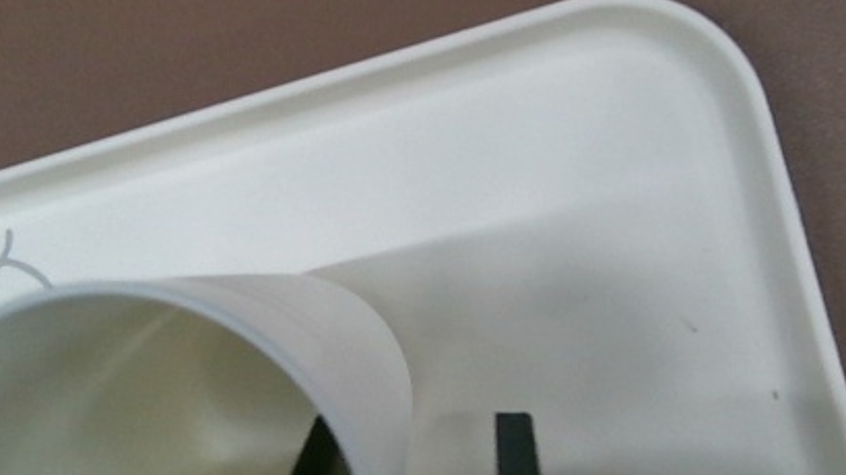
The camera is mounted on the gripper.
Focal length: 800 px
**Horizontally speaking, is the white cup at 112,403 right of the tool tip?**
Nope

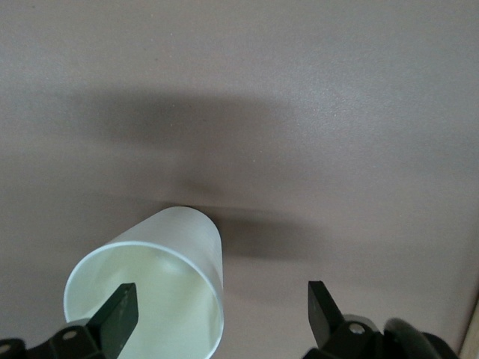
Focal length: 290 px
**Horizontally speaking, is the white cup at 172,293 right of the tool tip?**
Nope

